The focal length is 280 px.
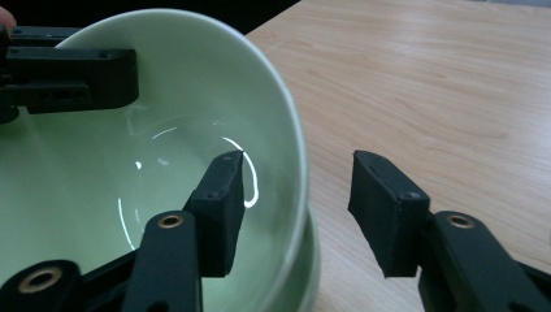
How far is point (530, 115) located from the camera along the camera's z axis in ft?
0.799

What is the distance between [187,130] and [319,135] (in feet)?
0.513

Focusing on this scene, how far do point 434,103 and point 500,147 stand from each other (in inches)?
2.79

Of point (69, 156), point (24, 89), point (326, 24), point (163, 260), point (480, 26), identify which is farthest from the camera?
point (326, 24)

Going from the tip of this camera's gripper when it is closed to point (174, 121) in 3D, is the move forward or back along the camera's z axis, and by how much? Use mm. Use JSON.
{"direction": "forward", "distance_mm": 31}

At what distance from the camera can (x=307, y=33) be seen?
42.5 cm

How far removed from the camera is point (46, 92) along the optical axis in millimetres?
102

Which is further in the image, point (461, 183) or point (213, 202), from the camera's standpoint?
point (461, 183)

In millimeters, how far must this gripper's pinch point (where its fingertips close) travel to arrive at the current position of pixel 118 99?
79

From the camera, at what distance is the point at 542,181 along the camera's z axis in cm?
20.2

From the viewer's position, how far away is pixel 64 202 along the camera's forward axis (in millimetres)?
132

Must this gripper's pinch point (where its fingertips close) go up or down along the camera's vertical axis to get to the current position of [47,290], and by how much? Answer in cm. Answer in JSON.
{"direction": "down", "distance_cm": 1.7}

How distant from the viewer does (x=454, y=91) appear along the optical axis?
11.07 inches

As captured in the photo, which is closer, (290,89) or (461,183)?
(461,183)

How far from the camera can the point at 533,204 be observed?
0.192m

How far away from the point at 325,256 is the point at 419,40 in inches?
11.99

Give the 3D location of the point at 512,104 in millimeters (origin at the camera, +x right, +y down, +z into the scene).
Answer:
(217, -46, 256)

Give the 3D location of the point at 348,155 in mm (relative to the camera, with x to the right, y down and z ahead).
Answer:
(66, 0, 252)

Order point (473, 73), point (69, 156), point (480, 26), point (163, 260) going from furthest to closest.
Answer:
point (480, 26) → point (473, 73) → point (69, 156) → point (163, 260)

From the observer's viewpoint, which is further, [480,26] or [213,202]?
[480,26]

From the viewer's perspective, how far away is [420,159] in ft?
0.770

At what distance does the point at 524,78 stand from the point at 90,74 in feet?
1.177

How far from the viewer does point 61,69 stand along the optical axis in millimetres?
100

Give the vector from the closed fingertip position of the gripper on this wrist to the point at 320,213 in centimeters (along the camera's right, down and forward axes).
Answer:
(2.6, 3.9, 10.7)

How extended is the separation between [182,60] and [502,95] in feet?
0.964

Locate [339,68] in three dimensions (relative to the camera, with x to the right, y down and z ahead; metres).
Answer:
(0.080, -0.107, 0.346)

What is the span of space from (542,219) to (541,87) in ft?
0.492
